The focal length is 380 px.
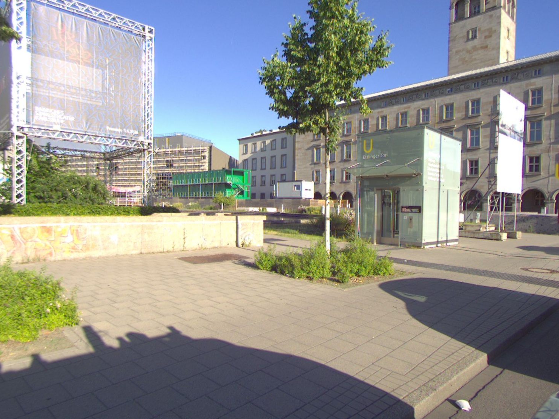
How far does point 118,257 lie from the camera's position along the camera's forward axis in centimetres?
845

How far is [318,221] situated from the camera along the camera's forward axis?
19.5 meters

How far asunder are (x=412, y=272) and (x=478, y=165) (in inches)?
2084

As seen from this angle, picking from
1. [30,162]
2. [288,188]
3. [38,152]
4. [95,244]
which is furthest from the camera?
[288,188]

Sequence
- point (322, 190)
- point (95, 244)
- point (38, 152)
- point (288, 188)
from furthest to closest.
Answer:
point (322, 190) → point (288, 188) → point (38, 152) → point (95, 244)

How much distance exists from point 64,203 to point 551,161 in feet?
178

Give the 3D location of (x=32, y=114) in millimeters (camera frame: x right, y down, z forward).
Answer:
(-8905, -3316, 13133)

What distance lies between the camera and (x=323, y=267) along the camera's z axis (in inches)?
288

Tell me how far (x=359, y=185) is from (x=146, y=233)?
9.00 meters

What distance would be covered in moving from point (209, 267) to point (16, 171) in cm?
963

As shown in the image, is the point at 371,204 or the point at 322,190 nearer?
the point at 371,204

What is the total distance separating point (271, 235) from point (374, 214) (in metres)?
4.21

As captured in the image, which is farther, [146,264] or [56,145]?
[56,145]

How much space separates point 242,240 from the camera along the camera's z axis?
11579 mm

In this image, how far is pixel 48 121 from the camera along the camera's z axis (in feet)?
44.1

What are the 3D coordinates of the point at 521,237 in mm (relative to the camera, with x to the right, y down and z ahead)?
(12059, 1354, 19385)

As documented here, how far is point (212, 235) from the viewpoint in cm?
1080

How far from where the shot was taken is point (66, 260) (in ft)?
25.8

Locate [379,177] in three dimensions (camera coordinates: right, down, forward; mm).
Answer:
(3856, -1203, 14730)

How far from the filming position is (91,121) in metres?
14.5

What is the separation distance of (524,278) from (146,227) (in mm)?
8522

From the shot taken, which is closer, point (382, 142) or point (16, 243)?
point (16, 243)

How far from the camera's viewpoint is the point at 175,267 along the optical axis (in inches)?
296
